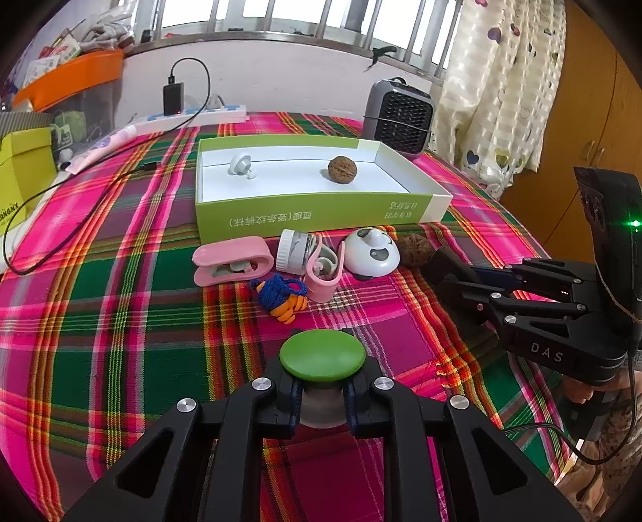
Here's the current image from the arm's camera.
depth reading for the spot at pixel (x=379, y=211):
19.7cm
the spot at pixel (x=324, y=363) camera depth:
8.5cm
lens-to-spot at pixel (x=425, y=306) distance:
16.1cm
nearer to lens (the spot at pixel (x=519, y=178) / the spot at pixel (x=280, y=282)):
the spot at pixel (x=280, y=282)
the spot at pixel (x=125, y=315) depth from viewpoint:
11.3cm
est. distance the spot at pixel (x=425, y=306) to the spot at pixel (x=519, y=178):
106.2cm
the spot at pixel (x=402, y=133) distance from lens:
33.5cm
